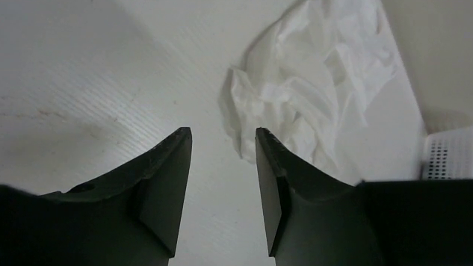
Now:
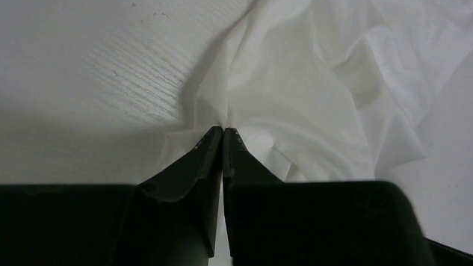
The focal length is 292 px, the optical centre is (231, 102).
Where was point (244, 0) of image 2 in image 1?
[279, 13]
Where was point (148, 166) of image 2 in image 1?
[231, 88]
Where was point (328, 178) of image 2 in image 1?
[317, 125]
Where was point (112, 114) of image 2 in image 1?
[220, 52]
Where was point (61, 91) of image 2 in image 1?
[203, 32]
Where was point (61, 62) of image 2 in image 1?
[205, 18]
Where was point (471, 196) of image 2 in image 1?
hidden
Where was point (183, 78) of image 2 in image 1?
[250, 45]
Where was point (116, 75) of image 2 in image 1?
[224, 33]
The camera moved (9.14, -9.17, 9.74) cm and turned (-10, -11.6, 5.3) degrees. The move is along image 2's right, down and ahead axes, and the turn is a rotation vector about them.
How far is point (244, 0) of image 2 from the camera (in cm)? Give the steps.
Match in image 1: (279, 13)
Lens distortion: small
With the camera's turn undone = (279, 13) rotated by (10, 11.6, -5.3) degrees = (337, -61)
Disparity in x = 337 − 244 = 93 px
Pixels from centre = 337 − 231 = 106 px
Depth = (focal length × move right − pixels from centre × move ahead) ÷ disparity = (292 × 9.14 − 106 × 9.74) ÷ 93 = (2668.88 − 1032.44) ÷ 93 = 1636.44 ÷ 93 = 17.6 cm
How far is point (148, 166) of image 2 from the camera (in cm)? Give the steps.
Match in image 1: (231, 88)
Lens distortion: small
With the camera's turn undone = (231, 88) rotated by (10, 11.6, -5.3) degrees = (288, 32)
Disparity in x = 288 − 148 = 140 px
Pixels from centre = 288 − 231 = 57 px
Depth = (focal length × move right − pixels from centre × move ahead) ÷ disparity = (292 × 9.14 − 57 × 9.74) ÷ 140 = (2668.88 − 555.18) ÷ 140 = 2113.7 ÷ 140 = 15.1 cm
